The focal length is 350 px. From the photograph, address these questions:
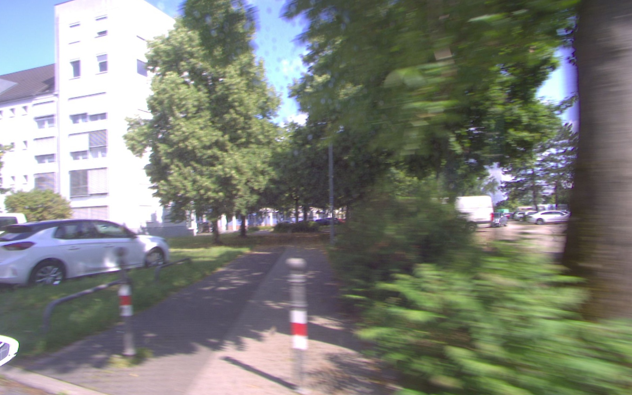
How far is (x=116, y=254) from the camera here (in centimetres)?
886

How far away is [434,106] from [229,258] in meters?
9.48

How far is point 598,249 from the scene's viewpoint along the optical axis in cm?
214

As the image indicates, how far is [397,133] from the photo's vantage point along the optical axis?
341 cm

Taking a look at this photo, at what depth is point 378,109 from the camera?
2.77 meters

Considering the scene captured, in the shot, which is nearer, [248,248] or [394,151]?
[394,151]

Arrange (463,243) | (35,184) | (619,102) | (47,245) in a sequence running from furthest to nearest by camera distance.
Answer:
(35,184), (47,245), (463,243), (619,102)

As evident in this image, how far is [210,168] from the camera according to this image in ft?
54.7

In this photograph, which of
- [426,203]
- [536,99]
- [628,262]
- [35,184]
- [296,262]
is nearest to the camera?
[628,262]

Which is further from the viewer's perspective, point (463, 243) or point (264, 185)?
point (264, 185)

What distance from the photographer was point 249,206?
1740 centimetres

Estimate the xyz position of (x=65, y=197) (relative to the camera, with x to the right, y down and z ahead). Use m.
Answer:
(-20.00, -0.01, 28.16)

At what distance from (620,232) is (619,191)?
27 cm

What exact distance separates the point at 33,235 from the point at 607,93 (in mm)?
9518

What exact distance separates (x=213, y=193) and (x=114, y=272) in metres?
8.26

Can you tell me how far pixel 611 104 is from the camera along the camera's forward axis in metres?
2.27

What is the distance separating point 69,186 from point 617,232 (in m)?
37.4

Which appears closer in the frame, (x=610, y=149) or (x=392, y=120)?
(x=610, y=149)

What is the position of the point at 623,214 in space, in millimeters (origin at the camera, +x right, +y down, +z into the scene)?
(2024, 109, 2227)

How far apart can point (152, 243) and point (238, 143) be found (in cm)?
966

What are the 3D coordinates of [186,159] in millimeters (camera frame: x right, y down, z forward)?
(-5935, -1654, 16173)

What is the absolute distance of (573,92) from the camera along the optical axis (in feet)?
7.61

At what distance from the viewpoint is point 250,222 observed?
2421 inches
